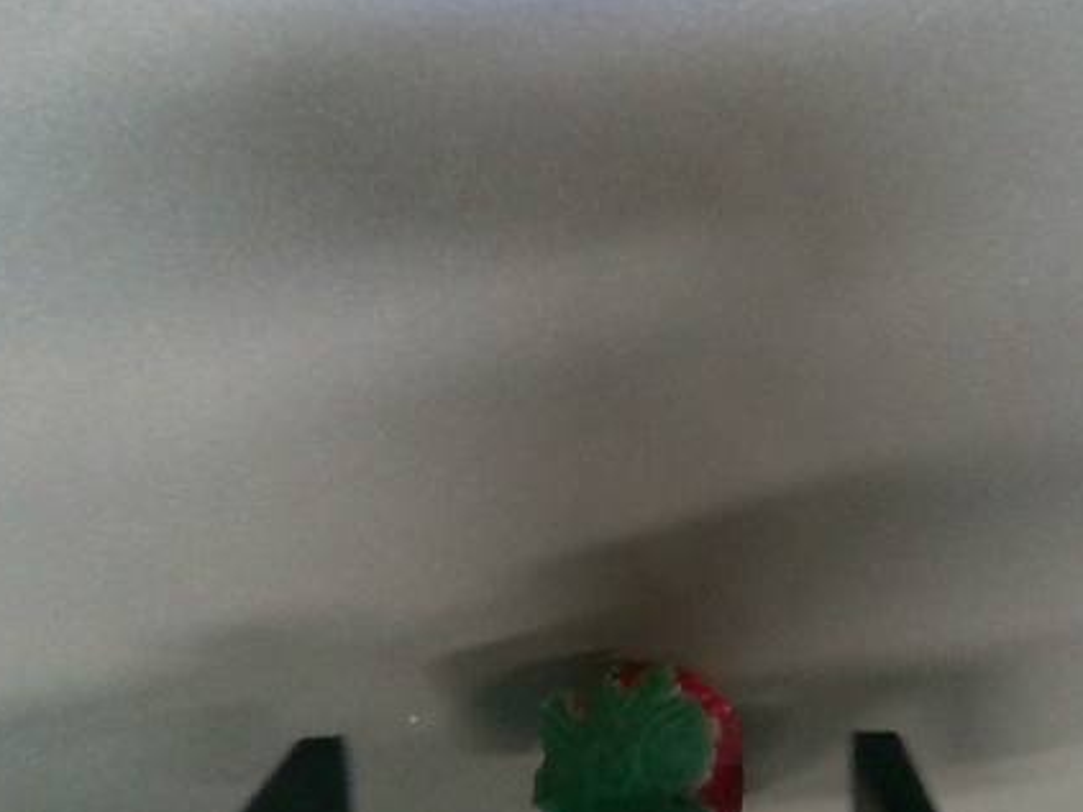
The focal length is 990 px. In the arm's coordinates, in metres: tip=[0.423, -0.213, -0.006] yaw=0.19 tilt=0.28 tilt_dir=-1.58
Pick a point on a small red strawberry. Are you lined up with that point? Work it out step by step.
Small red strawberry: pixel (641, 782)
Where the gripper would land: (601, 764)
Error right in the picture ~ 0.008 m
Error up in the picture ~ 0.010 m
Picture right, in the arm's axes = (cos(yaw), sin(yaw)) = (cos(0.19), sin(0.19)) = (0.982, 0.189)
Picture up, in the arm's axes = (-sin(yaw), cos(yaw)) = (-0.189, 0.982)
Move = error right * picture right + error up * picture up = 0.008 * (0.982, 0.189) + 0.010 * (-0.189, 0.982) = (0.006, 0.011) m
Goal = tip + move = (0.423, -0.213) + (0.006, 0.011) = (0.429, -0.202) m
Length of the move = sqrt(0.006**2 + 0.011**2) = 0.013 m
Lined up (within 0.02 m)? 0.013 < 0.02, so yes
